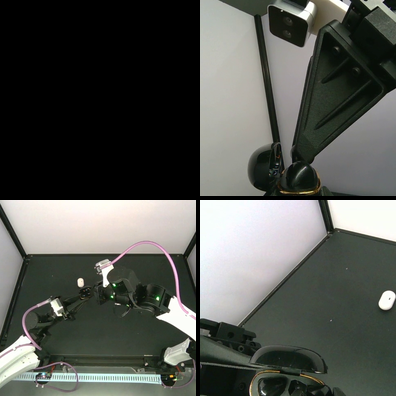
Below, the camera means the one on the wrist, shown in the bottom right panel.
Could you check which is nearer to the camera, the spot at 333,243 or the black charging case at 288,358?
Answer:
The black charging case at 288,358.
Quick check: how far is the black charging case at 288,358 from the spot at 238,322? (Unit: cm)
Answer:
70 cm.
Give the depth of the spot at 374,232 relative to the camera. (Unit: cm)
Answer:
72 cm.
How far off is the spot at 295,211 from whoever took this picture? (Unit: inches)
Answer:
29 in.
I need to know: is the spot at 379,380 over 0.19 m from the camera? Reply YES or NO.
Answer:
YES.
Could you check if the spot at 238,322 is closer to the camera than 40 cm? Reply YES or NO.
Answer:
NO.
